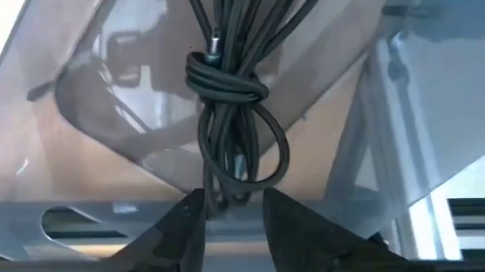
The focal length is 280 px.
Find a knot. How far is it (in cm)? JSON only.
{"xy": [220, 87], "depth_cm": 12.5}
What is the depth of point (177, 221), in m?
0.075
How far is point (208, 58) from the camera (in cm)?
12.6
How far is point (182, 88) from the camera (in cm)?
16.7
